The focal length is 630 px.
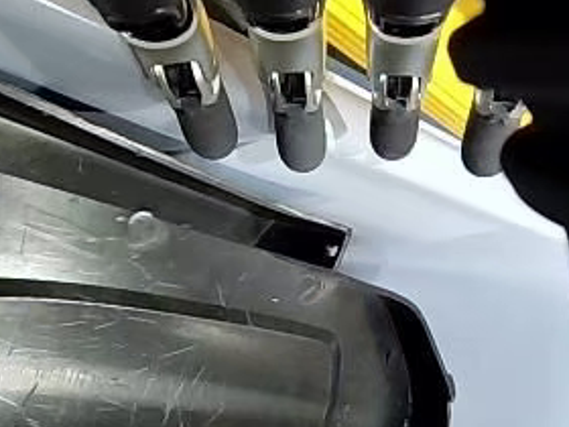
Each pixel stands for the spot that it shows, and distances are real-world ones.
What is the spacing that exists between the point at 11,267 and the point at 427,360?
0.180 meters

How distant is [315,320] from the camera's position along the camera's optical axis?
0.830 ft

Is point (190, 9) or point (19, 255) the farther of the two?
point (19, 255)

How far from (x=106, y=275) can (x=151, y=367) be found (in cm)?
3.4

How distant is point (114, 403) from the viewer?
0.201 m

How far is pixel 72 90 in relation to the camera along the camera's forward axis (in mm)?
178

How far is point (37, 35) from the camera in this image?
15.7 centimetres

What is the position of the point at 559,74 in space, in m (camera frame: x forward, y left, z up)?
(0.056, -0.024, 0.012)

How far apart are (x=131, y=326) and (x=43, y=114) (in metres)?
0.068

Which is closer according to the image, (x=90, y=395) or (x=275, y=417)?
(x=90, y=395)

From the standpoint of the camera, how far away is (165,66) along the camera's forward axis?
0.140 meters

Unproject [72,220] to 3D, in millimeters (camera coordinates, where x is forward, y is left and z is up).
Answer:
(194, 62, -3)

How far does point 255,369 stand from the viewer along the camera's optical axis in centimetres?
23.5

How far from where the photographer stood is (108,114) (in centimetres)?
18.9

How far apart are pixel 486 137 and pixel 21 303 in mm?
138

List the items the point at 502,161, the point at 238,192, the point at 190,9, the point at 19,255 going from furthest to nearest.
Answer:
the point at 238,192, the point at 19,255, the point at 190,9, the point at 502,161

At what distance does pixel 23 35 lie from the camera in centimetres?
15.6

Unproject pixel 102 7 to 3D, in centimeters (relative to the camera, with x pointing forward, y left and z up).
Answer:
(11.3, 2.9, 3.3)

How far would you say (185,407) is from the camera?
21.6 cm

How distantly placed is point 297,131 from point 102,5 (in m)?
0.071

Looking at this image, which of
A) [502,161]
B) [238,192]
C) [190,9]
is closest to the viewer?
[502,161]

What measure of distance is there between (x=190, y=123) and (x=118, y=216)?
54mm
